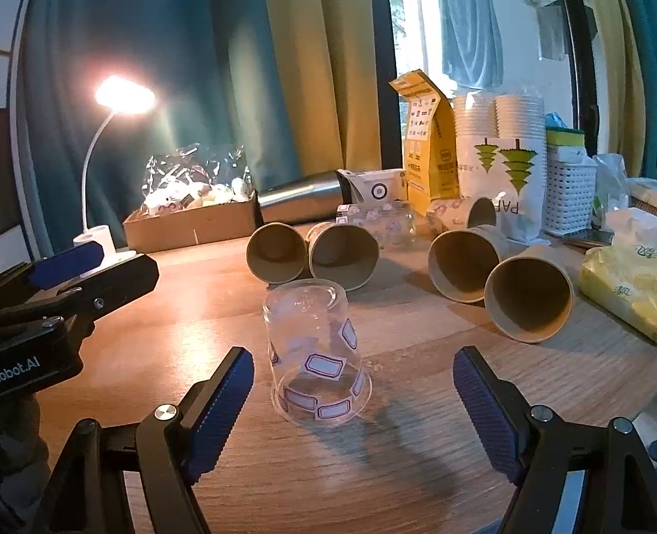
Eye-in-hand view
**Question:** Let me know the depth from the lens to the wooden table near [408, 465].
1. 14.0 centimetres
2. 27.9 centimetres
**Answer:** 1

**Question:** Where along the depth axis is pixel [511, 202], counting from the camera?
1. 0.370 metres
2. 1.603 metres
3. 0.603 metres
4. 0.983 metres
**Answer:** 1

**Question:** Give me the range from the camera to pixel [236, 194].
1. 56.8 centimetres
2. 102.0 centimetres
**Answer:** 1

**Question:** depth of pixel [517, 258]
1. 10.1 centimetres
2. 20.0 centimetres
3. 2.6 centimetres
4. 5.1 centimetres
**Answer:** 2

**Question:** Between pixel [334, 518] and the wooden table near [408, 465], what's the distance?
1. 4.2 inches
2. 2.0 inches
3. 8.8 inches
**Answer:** 2

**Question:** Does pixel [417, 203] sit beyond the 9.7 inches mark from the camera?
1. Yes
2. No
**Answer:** 1

